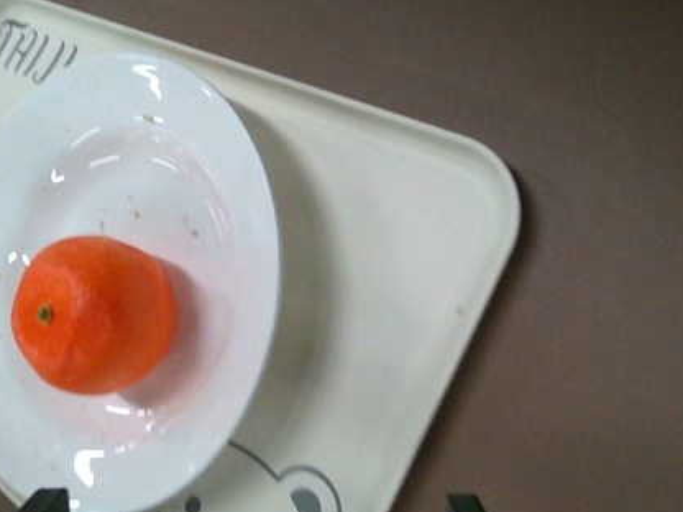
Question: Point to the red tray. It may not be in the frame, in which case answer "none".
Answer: none

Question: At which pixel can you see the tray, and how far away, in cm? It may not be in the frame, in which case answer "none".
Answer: (383, 258), 27.3 centimetres

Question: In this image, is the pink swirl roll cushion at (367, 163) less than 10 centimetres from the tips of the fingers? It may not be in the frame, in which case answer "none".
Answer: none

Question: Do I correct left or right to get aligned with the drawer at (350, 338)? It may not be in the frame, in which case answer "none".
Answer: none

